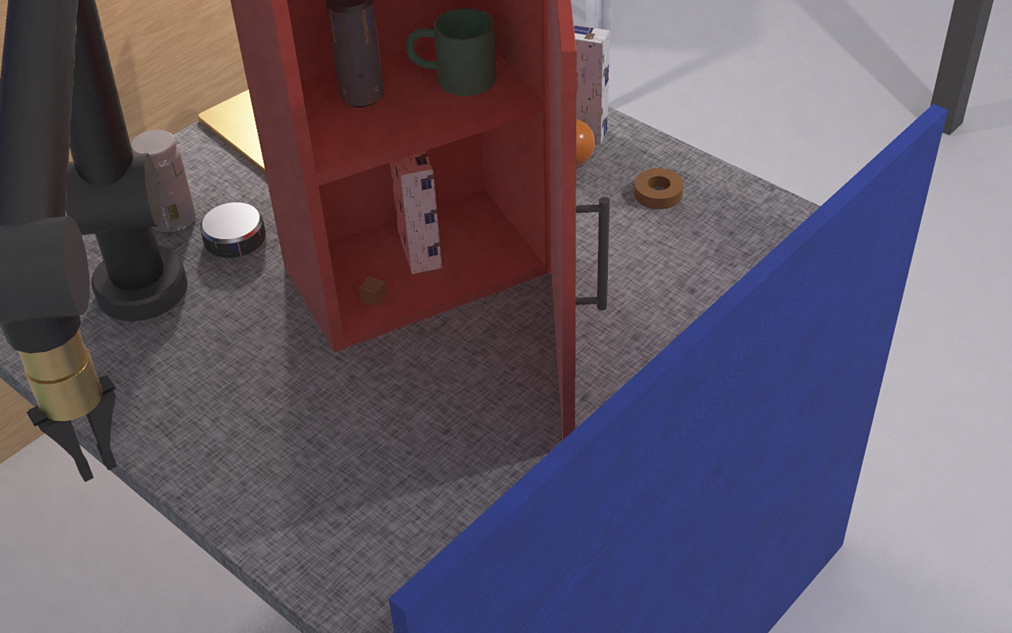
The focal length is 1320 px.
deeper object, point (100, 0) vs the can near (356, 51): Point (100, 0)
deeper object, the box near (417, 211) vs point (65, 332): The box near (417, 211)
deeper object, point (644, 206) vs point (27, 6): Point (644, 206)
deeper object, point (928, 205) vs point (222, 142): Point (928, 205)
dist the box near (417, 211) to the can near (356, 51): 24cm
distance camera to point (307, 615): 138cm
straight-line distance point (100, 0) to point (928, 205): 175cm
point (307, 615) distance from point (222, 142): 86cm
